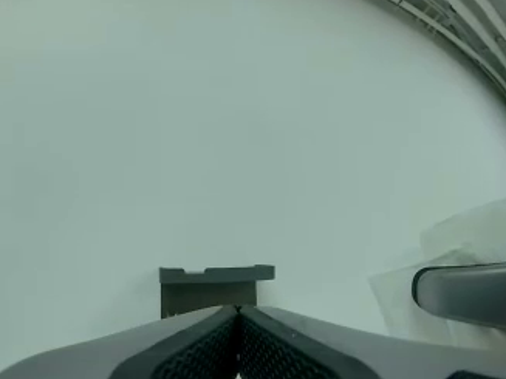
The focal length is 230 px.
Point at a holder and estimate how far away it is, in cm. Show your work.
Location: (215, 288)
Opposite edges: (161, 293), (256, 290)
Size in pixels = √((256 − 161)² + (293 − 290)²) = 95 px
Actual size ≈ 16.8 cm
Depth = focal length × actual size / size in pixels = 230 × 16.8 / 95 = 40.7 cm
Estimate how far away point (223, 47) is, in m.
0.59
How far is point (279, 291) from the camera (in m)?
0.43
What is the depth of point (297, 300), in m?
0.43
